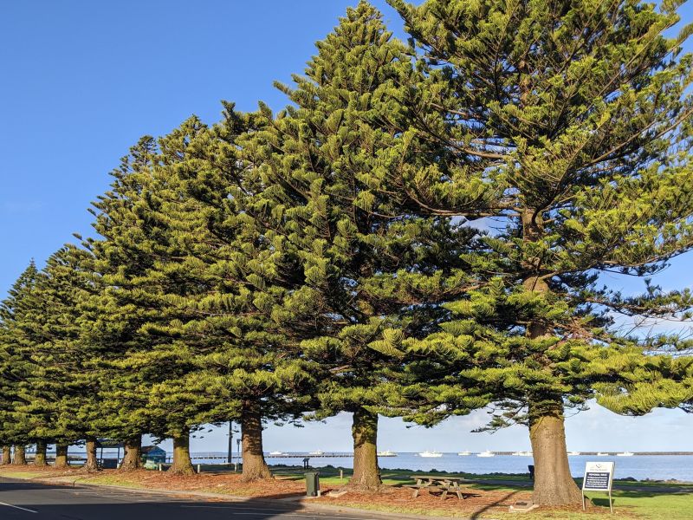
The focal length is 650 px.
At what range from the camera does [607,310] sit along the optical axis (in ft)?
61.1

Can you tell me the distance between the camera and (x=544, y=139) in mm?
15500

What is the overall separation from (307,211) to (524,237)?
6.58 metres

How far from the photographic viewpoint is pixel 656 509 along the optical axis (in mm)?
14992

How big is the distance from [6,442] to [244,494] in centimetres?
4027

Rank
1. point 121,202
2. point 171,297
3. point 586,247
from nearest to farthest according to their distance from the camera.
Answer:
1. point 586,247
2. point 171,297
3. point 121,202

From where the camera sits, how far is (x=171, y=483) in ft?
92.6

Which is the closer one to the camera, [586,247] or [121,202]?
[586,247]

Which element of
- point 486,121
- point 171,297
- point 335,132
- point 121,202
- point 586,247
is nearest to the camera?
point 586,247

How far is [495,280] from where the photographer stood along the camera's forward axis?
15.6 meters

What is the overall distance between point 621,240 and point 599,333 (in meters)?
3.12

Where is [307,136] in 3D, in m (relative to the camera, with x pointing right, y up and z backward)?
(-1.29, 4.03, -21.08)

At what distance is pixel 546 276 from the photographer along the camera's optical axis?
17531 millimetres

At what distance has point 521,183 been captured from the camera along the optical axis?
15680 mm

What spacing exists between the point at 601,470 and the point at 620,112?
854cm

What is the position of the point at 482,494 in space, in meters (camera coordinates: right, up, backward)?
(4.05, -6.95, -19.17)

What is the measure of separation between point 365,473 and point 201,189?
13.3 meters

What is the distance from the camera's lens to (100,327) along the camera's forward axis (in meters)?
31.5

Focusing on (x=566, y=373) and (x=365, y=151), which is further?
(x=365, y=151)

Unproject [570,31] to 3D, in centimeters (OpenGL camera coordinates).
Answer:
(583, 594, -1681)

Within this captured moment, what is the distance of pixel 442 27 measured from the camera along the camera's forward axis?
18.1 metres

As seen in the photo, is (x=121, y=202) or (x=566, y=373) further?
(x=121, y=202)

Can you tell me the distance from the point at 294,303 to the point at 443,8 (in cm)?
949
